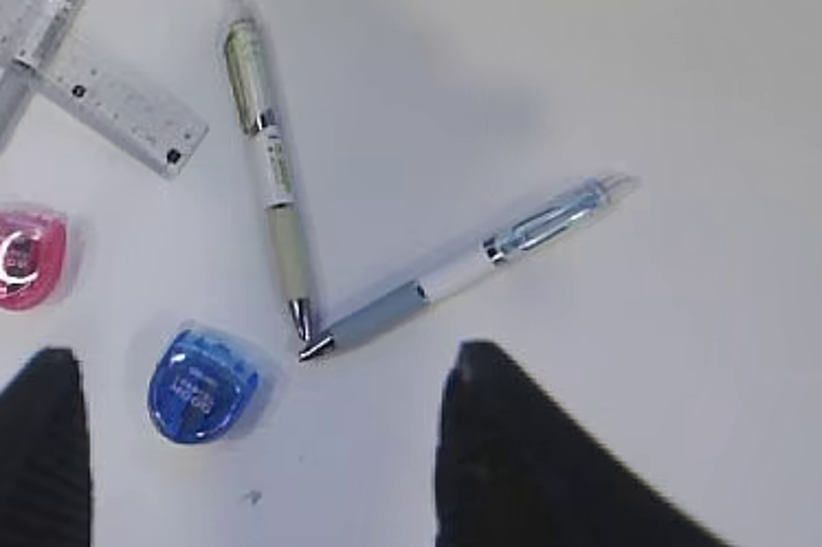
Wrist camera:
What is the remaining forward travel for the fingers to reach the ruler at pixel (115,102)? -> In the gripper's forward direction, the gap from the tips to the ruler at pixel (115,102) measures 33.4 centimetres.
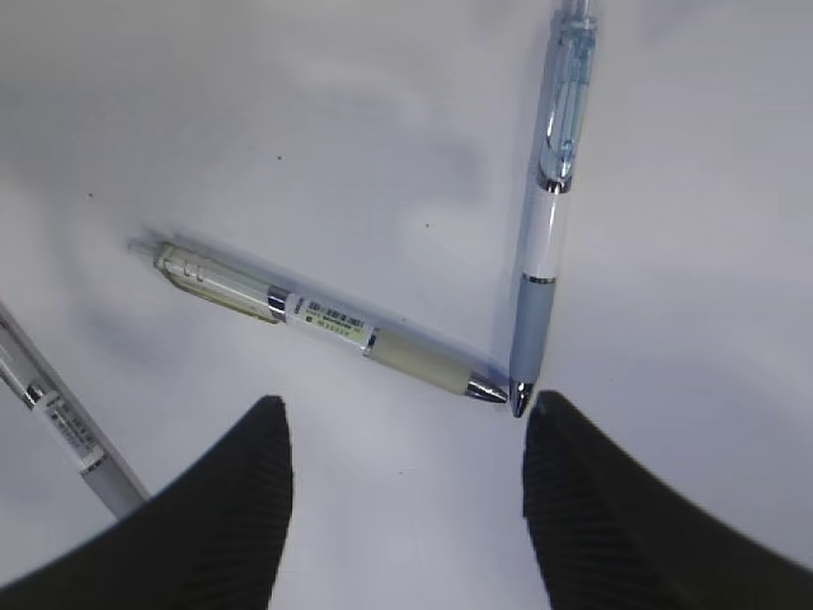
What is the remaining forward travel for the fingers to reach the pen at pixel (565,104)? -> In the gripper's forward direction, the gap from the tips to the pen at pixel (565,104) measures 10.4 centimetres.
